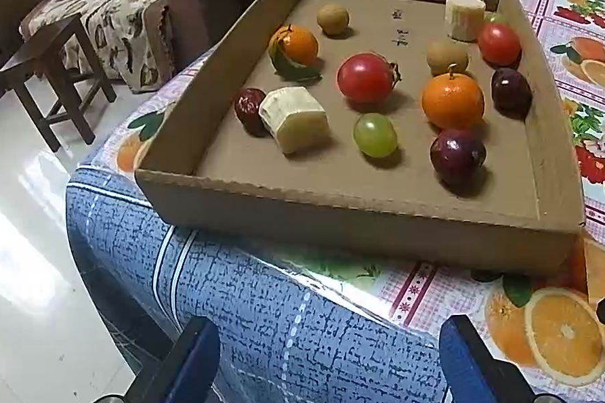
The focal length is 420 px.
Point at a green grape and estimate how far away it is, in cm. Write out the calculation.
Position in the image: (373, 131)
Opposite edges: (364, 115), (385, 156)
Apparent size = sqrt((385 - 364)**2 + (156 - 115)**2) = 46 px
Actual size ~ 2.5 cm
Distance = focal length * actual size / apparent size = 420 * 2.5 / 46 = 22.8 cm
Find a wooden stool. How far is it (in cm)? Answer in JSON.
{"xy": [38, 55], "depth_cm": 122.8}
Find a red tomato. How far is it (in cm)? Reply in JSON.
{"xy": [501, 49], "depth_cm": 26.7}
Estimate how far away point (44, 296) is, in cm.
112.5
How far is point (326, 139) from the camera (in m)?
0.238
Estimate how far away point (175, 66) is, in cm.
155.7
